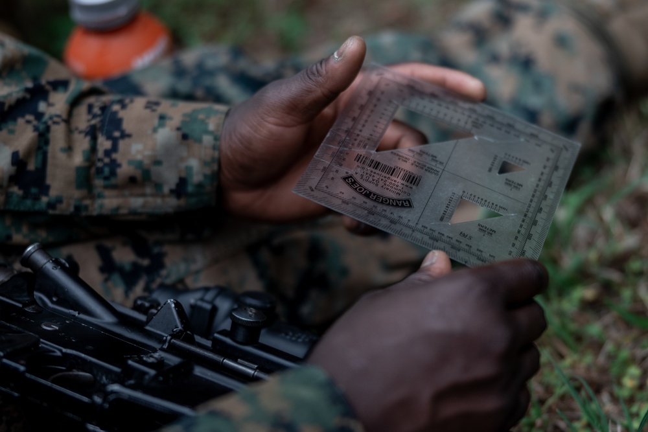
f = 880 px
Input: From the camera, how far is the numbered scale on card located at (444, 176)? Use a full sentence.
Output: In this image, the depth of the numbered scale on card located at (444, 176) is roughly 0.444 m.
